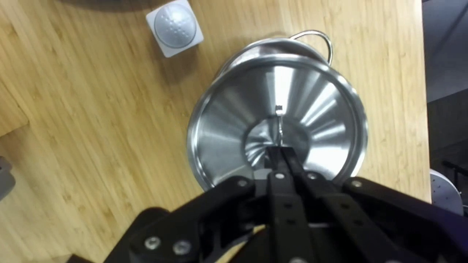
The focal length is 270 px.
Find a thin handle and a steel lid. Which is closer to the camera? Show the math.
Thin handle: pixel (309, 32), depth ≈ 27.5 cm
Steel lid: pixel (283, 79), depth ≈ 16.7 cm
Compare the depths: 16.7 < 27.5
Closer to the camera: steel lid
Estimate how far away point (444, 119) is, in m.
1.330
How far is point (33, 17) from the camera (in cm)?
24.0
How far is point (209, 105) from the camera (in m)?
0.174
